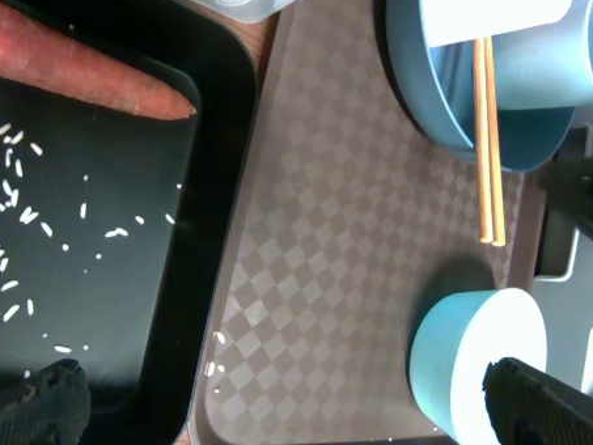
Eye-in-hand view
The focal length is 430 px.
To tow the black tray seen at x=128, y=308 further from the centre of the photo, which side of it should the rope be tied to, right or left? Left
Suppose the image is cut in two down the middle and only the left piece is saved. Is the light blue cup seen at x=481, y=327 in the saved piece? No
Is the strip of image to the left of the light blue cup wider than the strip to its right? Yes
